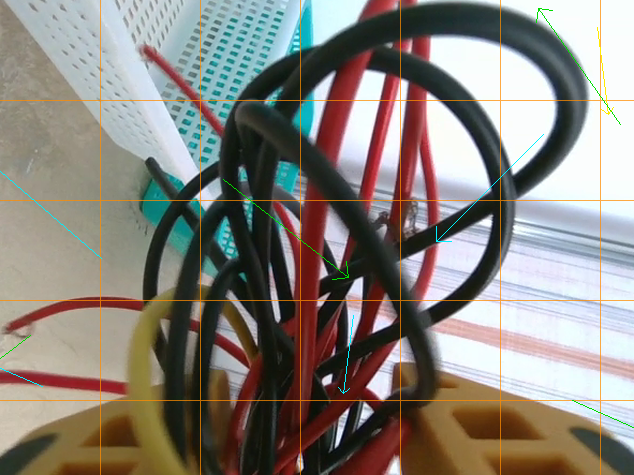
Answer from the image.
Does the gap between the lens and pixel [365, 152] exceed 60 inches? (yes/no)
no
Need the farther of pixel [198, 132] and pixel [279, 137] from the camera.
pixel [198, 132]
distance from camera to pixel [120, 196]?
15.3 inches
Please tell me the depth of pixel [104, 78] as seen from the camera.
9.5 inches
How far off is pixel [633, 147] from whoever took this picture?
29.1 inches
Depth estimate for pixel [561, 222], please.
37.7 inches
